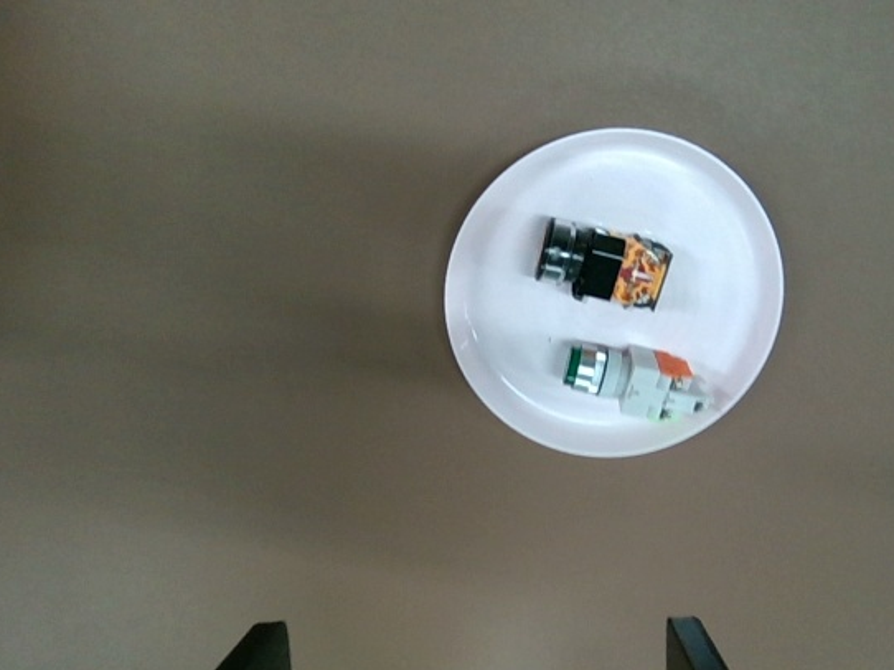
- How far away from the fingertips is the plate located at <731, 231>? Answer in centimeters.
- 26.2cm
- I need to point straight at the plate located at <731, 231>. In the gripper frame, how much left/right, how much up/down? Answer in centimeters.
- right 12.6cm, up 12.7cm
